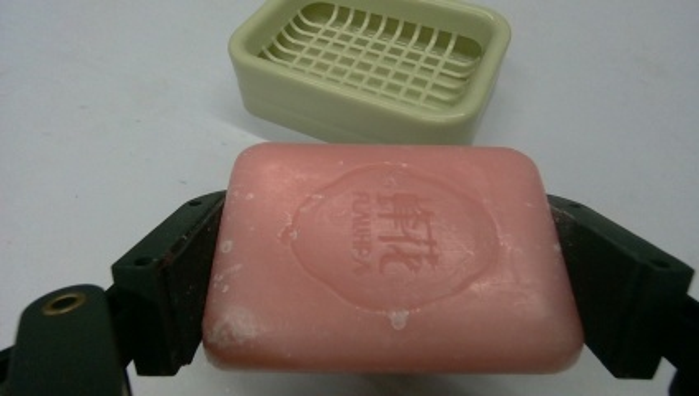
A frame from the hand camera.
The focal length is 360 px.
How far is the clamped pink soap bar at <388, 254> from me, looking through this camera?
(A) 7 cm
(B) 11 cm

A

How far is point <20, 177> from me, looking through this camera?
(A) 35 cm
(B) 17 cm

B

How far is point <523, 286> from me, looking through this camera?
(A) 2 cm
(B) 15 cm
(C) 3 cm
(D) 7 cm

D

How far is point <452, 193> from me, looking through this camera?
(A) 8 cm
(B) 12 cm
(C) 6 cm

A

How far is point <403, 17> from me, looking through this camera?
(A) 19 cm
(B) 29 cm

A

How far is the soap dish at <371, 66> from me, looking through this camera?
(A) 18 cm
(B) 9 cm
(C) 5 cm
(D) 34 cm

A

